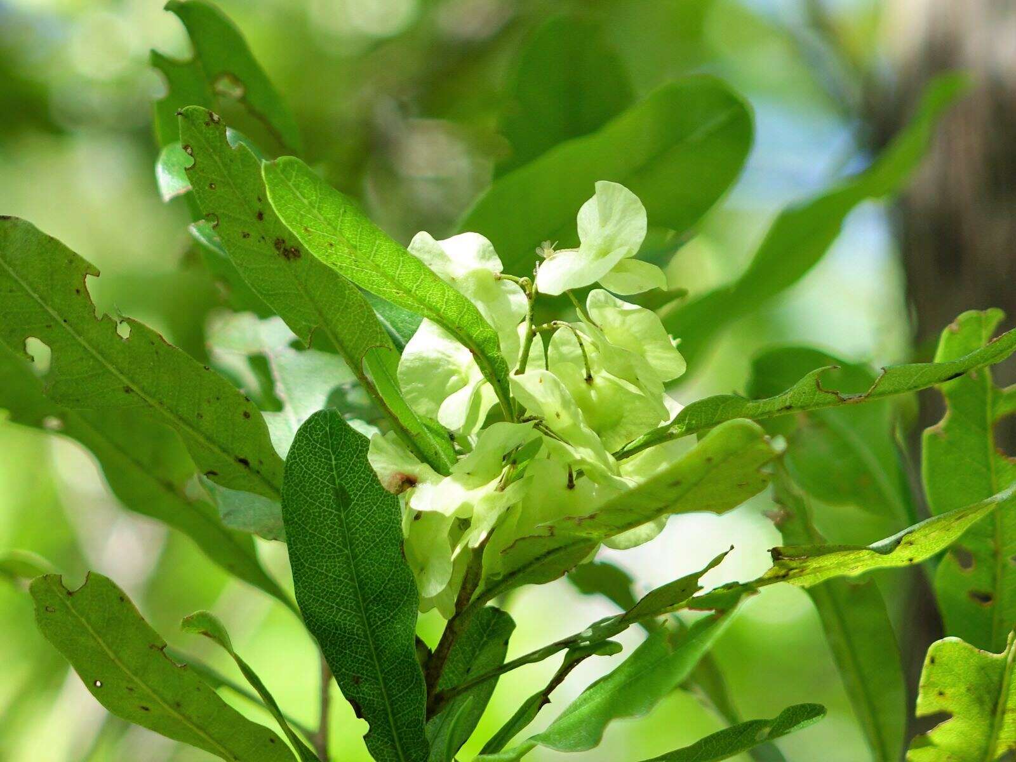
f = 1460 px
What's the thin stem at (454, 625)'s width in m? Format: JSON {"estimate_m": 0.003}
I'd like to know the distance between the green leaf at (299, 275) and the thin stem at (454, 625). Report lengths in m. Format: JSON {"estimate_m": 0.062}
